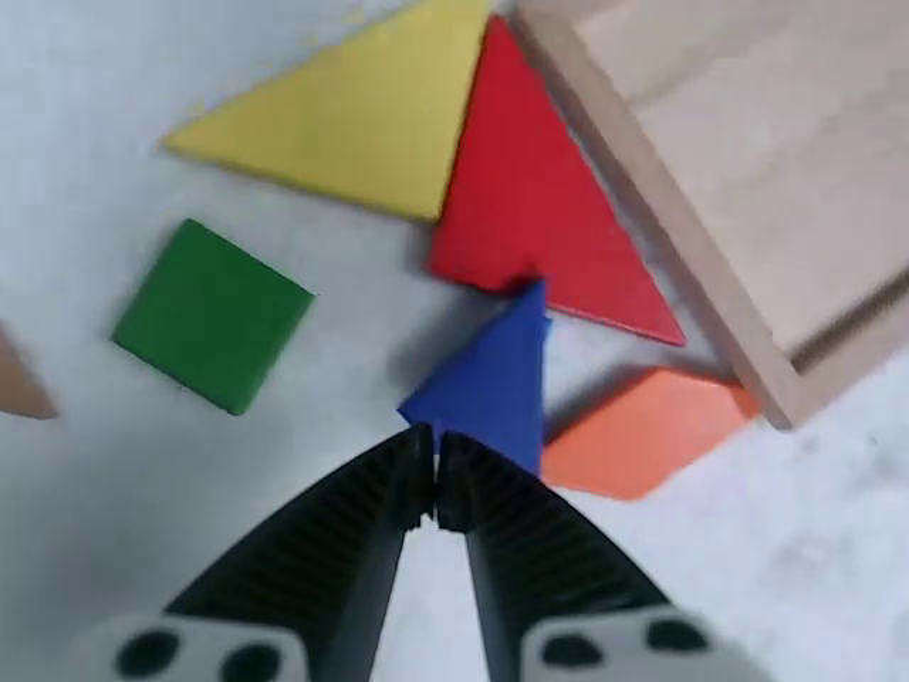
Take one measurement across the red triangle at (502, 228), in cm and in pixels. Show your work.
Actual size ≈ 4.8 cm
Opposite edges: (430, 269), (594, 178)
Size in the image = sqrt((594 - 430)^2 + (269 - 178)^2) = 188 px
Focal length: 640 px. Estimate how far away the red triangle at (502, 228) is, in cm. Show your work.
Distance = focal length * actual size / size in the image = 640 * 4.8 / 188 = 16.3 cm
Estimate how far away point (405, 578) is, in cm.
16.5
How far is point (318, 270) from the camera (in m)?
0.163
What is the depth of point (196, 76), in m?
0.158
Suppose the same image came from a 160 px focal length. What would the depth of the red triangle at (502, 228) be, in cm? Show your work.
Distance = focal length * actual size / size in the image = 160 * 4.8 / 188 = 4.1 cm
